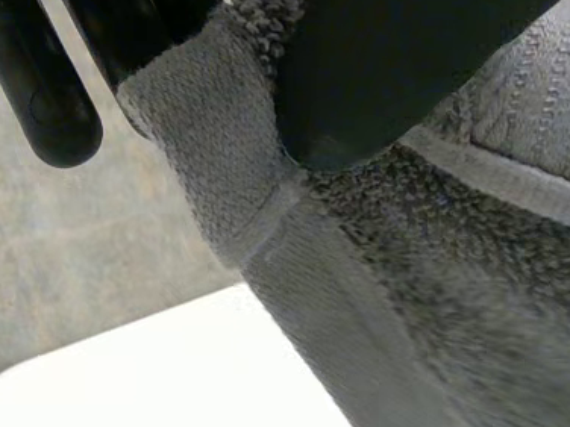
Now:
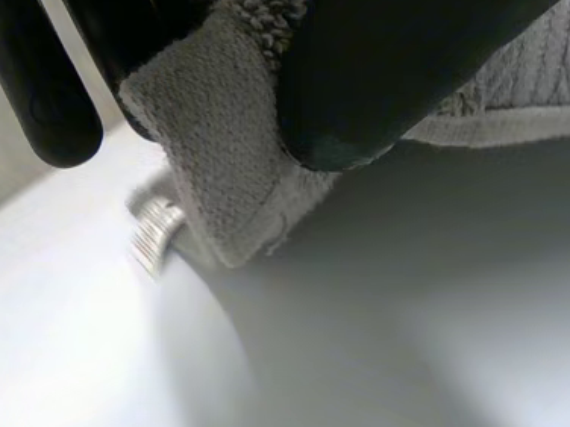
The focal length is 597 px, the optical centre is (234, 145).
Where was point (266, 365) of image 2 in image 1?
out of view
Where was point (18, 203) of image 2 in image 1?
[89, 346]
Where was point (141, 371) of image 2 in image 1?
out of view
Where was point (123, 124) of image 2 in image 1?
[198, 298]
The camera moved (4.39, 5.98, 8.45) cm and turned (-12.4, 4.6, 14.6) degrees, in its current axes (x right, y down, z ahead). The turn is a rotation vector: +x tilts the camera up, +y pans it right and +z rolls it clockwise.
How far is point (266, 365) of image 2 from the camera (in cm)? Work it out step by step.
Match in image 1: out of view, so can't triangulate
Depth by eye ≈ 24.7 cm
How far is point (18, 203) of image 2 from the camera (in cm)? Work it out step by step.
Match in image 1: (89, 346)
Lens distortion: small
Corrected for the turn = (89, 346) rotated by (12.4, -4.6, -14.6) degrees = (85, 248)
Parallax in x = 85 − 18 = 67 px
Pixels from centre = 85 − 234 = -149 px
Depth = (focal length × move right − pixels from centre × move ahead) / parallax = (597 × 4.39 − (-149) × 8.45) / 67 = (2620.83 − (-1259.05)) / 67 = 3879.88 / 67 = 57.9 cm
